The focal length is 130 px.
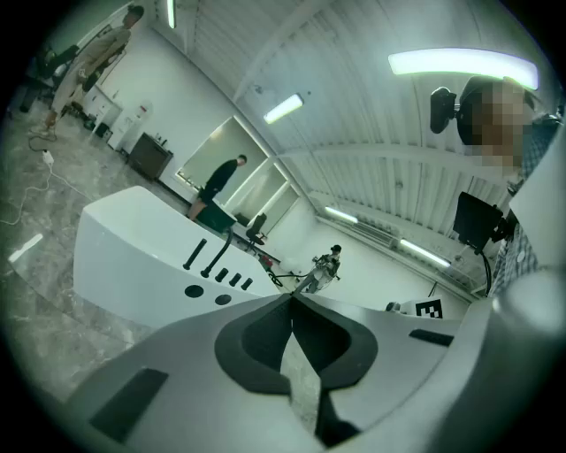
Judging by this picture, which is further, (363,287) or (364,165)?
(363,287)

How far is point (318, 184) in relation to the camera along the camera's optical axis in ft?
13.399

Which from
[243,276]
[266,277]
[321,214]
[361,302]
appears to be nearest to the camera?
[243,276]

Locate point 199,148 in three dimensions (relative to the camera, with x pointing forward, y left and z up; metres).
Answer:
(2.829, 2.271, 2.014)

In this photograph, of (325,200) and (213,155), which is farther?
(325,200)

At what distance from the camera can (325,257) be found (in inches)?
113.04

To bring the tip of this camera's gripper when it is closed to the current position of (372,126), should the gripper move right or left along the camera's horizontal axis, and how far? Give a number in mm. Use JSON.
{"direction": "right", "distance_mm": 1195}

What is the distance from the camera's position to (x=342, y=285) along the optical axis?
3939mm

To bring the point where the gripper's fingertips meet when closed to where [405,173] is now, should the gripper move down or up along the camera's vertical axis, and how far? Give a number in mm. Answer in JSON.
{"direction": "up", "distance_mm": 868}

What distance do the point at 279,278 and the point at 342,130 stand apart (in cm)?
386.3

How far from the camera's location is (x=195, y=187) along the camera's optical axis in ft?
10.427

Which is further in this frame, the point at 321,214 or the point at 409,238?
the point at 321,214

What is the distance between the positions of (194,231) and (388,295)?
4644mm

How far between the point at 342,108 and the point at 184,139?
3.527m

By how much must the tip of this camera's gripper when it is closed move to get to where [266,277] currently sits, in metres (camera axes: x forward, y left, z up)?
(1.293, 0.230, -0.515)

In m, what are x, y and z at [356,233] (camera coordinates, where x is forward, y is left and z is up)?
(4.158, -2.325, -0.252)

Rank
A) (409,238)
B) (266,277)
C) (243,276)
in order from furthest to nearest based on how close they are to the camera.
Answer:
(409,238)
(266,277)
(243,276)

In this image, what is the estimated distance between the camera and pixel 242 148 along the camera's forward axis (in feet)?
11.328

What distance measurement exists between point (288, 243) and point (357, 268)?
9.051ft

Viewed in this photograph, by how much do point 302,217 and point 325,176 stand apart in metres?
2.221

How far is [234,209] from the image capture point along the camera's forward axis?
396.9 cm

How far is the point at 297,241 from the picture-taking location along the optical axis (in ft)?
18.562

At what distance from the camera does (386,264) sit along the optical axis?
11.387ft

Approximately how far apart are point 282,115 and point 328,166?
5.177ft

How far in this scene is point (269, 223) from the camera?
4.813m

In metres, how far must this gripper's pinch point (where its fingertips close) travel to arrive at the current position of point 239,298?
0.923

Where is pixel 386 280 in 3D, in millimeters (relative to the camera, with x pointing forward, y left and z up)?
(3268, -2926, -1612)
